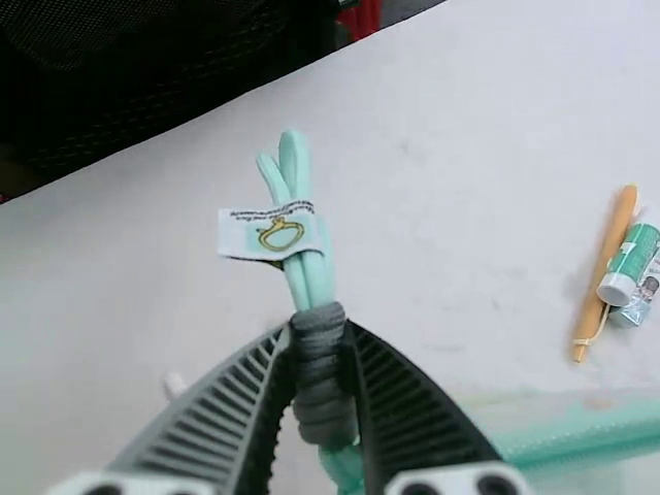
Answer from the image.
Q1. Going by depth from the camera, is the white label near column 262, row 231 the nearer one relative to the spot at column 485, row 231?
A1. yes

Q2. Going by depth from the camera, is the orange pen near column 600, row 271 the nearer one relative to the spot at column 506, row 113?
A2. yes

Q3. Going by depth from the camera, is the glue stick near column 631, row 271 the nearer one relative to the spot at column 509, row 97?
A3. yes

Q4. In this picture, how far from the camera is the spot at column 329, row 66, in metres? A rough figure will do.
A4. 0.41m

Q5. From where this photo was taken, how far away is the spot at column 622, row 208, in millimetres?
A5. 340mm

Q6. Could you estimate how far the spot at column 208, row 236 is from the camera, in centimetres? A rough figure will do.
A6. 36cm

